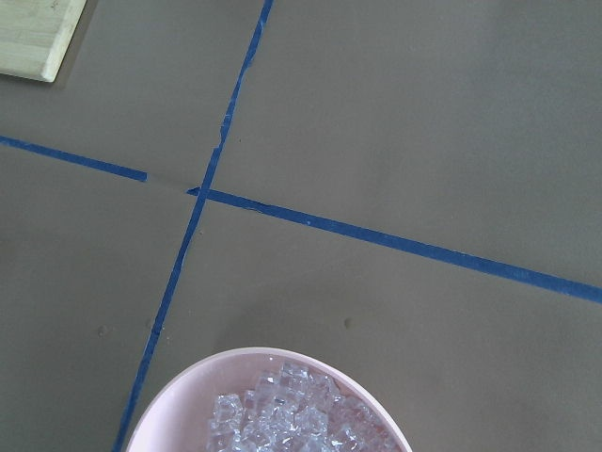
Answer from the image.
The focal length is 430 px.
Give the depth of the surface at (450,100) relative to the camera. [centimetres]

35.8 cm

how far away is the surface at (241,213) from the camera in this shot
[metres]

0.404 m

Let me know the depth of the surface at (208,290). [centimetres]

39.9 cm

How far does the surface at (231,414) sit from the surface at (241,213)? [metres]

0.172 m

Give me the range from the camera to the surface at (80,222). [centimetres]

46.8 cm

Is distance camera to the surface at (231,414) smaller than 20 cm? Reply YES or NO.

NO

